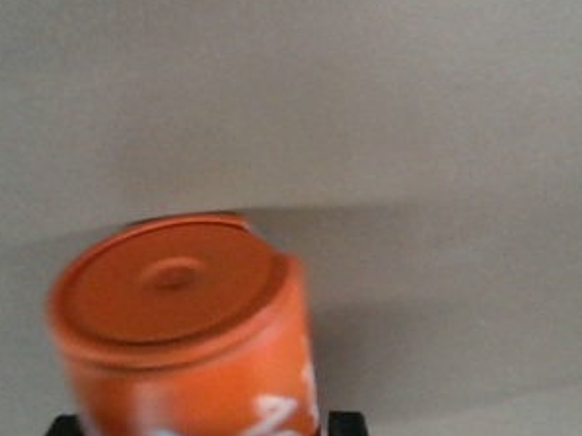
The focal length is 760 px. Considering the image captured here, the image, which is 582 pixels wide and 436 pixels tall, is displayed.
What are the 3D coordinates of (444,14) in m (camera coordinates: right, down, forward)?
(0.028, -0.037, 0.136)

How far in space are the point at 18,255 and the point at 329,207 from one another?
2.61 inches

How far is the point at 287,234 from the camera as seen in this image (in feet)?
0.517

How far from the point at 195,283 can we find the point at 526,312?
77mm

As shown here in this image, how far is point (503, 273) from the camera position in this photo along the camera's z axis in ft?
0.537

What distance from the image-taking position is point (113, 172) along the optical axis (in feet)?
0.488

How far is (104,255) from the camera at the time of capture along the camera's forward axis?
14.5 cm

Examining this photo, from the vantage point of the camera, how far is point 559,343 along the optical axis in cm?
17.3

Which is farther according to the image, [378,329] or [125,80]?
[378,329]

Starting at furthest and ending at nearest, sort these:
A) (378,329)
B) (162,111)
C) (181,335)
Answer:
(378,329) > (162,111) > (181,335)

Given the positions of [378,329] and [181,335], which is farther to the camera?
[378,329]

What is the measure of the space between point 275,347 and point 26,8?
7.5 cm

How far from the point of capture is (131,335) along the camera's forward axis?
12.4 centimetres

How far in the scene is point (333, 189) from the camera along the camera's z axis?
0.152 m

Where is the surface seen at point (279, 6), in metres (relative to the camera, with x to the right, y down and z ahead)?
(-0.002, -0.038, 0.134)

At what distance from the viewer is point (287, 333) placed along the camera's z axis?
0.130 metres

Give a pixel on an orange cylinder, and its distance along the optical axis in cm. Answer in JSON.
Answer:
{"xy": [193, 364], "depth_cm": 12.1}
